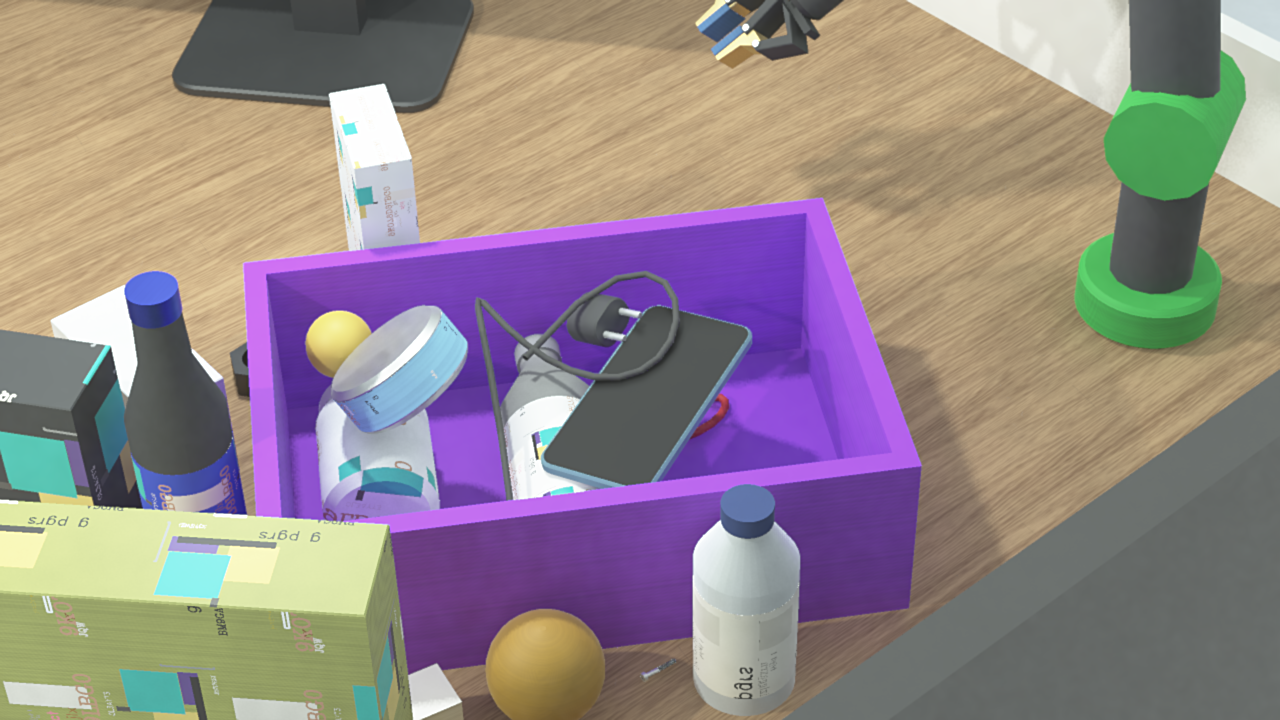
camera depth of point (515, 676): 4.3 ft
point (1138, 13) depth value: 4.8 ft
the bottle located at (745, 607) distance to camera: 4.2 ft
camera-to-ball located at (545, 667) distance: 4.2 ft
